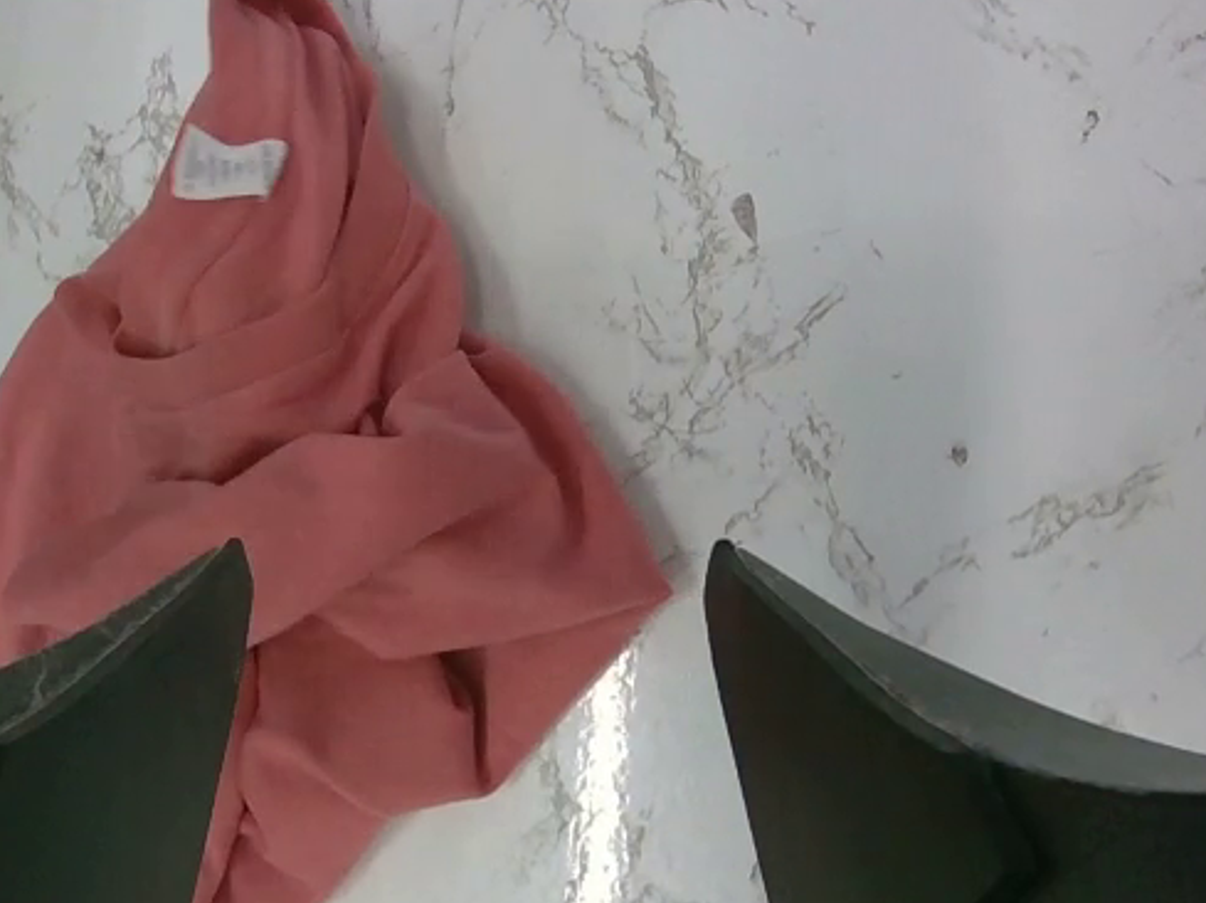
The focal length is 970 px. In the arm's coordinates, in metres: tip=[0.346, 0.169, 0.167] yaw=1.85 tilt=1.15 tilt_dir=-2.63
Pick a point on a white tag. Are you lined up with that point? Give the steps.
White tag: at (208, 166)
Where the gripper would land if lowered vertically: (714, 616)
Gap right in the image ≈ -0.128 m
Gap up in the image ≈ 0.137 m
Image right, in the arm's axes = (cos(yaw), sin(yaw)) = (cos(1.85), sin(1.85)) = (-0.276, 0.961)
Image up, in the arm's axes = (-sin(yaw), cos(yaw)) = (-0.961, -0.276)
Move = gap right × image right + gap up × image up = -0.128 × (-0.276, 0.961) + 0.137 × (-0.961, -0.276) = (-0.096, -0.161) m
Target = tip + move = (0.346, 0.169) + (-0.096, -0.161) = (0.250, 0.008) m
Length of the move = √((-0.096)² + (-0.161)²) = 0.187 m
Lined up (within 0.02 m)? 0.187 ≥ 0.02, so no
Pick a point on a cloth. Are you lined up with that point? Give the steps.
Cloth: at (262, 373)
Where the gripper would land if lowered vertically: (714, 616)
Gap right in the image ≈ -0.111 m
Gap up in the image ≈ 0.070 m
Image right, in the arm's axes = (cos(yaw), sin(yaw)) = (cos(1.85), sin(1.85)) = (-0.276, 0.961)
Image up, in the arm's axes = (-sin(yaw), cos(yaw)) = (-0.961, -0.276)
Move = gap right × image right + gap up × image up = -0.111 × (-0.276, 0.961) + 0.070 × (-0.961, -0.276) = (-0.037, -0.126) m
Target = tip + move = (0.346, 0.169) + (-0.037, -0.126) = (0.309, 0.043) m
Length of the move = √((-0.037)² + (-0.126)²) = 0.131 m
Lined up (within 0.02 m)? 0.131 ≥ 0.02, so no
